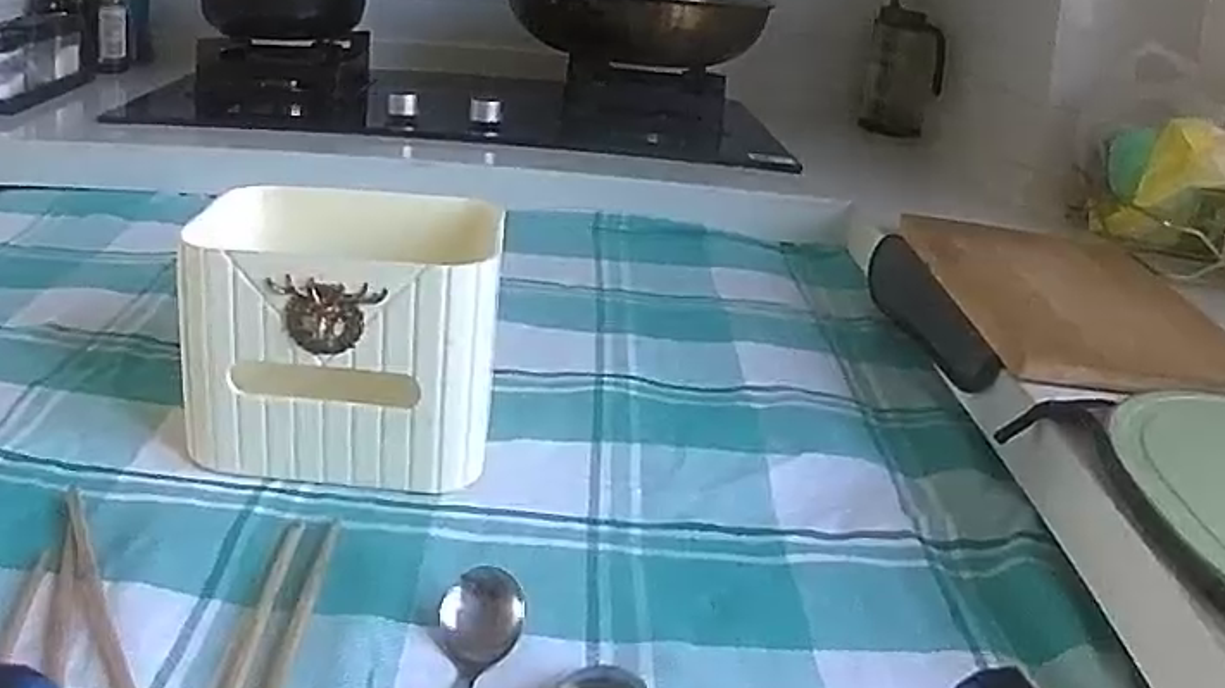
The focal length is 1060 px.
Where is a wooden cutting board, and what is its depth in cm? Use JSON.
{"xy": [1068, 311], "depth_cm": 65.5}
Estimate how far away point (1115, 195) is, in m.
0.91
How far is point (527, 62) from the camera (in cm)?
150.0
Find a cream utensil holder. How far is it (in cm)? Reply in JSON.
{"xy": [340, 319], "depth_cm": 50.8}
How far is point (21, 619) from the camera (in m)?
0.41
